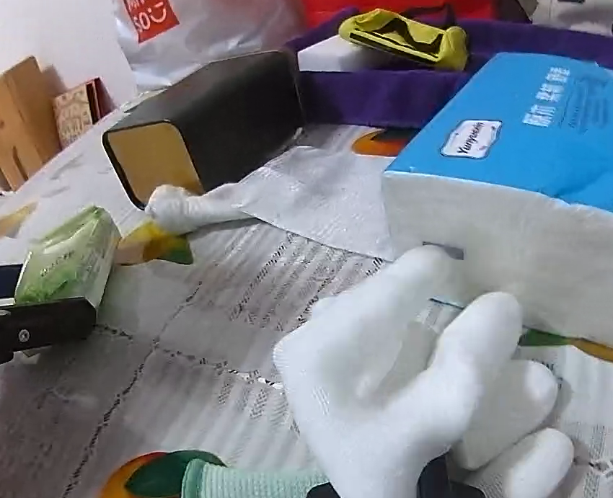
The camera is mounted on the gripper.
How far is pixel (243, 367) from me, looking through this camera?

161 millimeters

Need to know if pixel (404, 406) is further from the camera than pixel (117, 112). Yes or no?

no

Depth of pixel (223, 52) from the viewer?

514 millimeters

